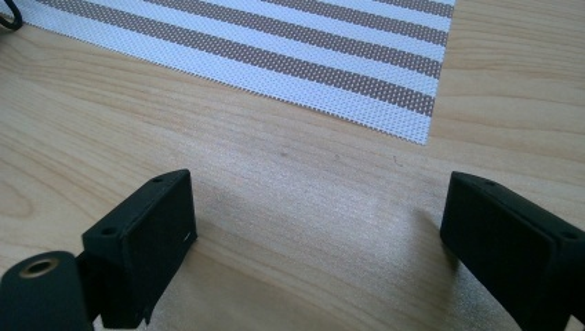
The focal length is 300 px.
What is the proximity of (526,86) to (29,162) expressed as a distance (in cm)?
21.4

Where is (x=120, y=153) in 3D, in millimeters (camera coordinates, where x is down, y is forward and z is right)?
(-5, 120, -69)

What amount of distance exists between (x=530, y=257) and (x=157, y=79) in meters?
0.15

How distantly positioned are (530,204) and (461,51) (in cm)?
10.4

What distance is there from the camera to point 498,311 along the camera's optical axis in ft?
0.30

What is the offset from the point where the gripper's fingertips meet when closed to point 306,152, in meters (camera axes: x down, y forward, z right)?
(-0.012, 0.007, -0.003)

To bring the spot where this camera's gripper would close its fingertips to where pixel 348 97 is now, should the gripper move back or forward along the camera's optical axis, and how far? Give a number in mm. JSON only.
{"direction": "forward", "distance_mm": 18}

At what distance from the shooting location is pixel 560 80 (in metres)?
0.14

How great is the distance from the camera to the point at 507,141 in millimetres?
121

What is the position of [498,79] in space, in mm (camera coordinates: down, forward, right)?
(-39, 136, 95)

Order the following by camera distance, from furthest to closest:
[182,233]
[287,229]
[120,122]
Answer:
[120,122]
[287,229]
[182,233]

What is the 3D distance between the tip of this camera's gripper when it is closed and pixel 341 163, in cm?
1.3

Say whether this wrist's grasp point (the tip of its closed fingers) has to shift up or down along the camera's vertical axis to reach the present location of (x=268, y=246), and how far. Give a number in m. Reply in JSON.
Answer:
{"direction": "down", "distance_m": 0.021}

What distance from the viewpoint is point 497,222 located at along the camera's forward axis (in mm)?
68

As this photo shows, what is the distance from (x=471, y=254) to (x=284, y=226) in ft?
0.18

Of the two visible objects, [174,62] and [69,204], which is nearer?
[69,204]

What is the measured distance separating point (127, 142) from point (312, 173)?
76mm

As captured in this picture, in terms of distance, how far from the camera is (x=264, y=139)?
0.12 meters

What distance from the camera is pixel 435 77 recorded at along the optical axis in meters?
0.14

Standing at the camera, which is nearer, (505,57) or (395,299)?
(395,299)

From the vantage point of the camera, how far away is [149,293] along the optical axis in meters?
0.07

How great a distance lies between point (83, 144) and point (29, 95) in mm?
41

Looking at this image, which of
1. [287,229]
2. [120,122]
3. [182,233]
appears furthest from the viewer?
[120,122]

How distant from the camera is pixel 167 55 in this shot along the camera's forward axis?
14.3 centimetres

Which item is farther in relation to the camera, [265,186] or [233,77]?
[233,77]

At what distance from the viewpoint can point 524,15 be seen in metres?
0.16

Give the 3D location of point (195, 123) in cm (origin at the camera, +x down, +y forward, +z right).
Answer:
(-1.8, 12.6, -4.1)
